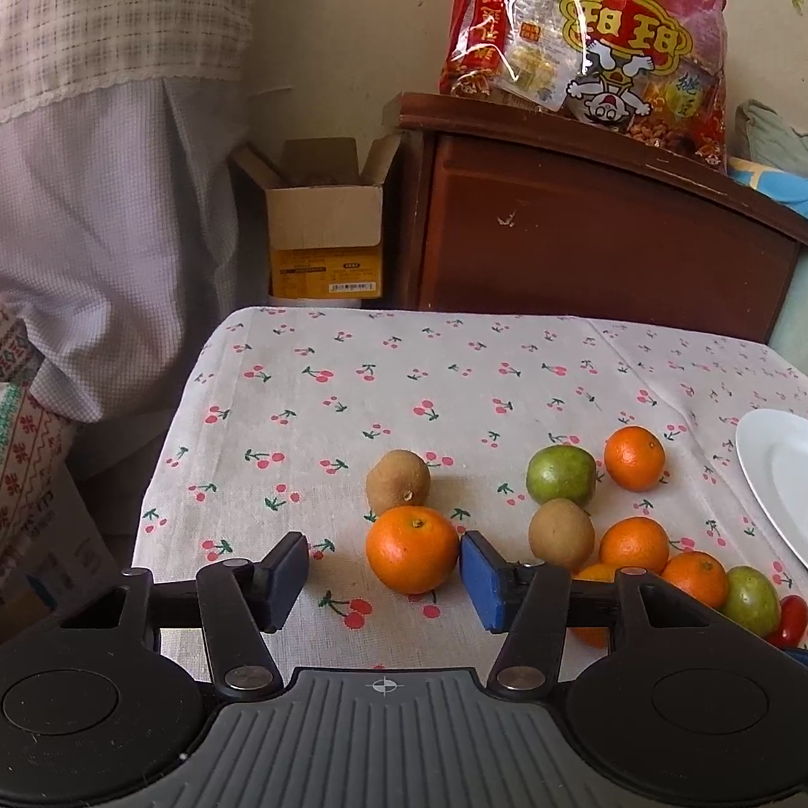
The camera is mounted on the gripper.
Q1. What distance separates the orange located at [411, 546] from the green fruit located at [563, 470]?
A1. Best guess: 0.081 meters.

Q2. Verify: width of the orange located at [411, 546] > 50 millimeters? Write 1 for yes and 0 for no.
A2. 0

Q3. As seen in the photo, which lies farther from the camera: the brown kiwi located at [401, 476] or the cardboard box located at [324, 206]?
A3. The cardboard box, I'd say.

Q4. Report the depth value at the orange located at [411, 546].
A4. Estimated at 0.146 meters.

